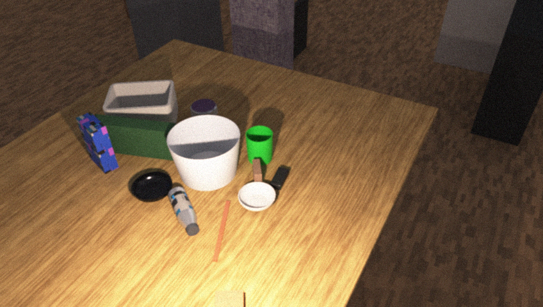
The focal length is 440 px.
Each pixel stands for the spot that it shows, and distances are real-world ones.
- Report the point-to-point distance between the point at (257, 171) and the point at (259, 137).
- 142 millimeters
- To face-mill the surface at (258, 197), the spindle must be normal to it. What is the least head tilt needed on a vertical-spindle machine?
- 0 deg
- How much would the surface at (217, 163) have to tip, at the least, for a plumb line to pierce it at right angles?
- 83 deg
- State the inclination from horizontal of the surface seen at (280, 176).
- 1 deg
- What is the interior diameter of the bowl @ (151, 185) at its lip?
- 99 millimeters
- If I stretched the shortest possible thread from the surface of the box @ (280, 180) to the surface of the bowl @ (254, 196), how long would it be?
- 17 millimeters
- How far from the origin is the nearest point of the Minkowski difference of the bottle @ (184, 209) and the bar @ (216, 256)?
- 45 millimeters
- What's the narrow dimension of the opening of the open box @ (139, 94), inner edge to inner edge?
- 136 millimeters
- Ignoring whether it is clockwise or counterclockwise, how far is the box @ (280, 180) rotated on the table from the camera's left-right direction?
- 69 deg
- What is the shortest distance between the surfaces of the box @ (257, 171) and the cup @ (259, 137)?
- 22 millimeters
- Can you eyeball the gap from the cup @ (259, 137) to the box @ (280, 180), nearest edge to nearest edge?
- 42 millimeters
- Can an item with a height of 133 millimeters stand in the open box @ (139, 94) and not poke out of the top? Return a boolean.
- False
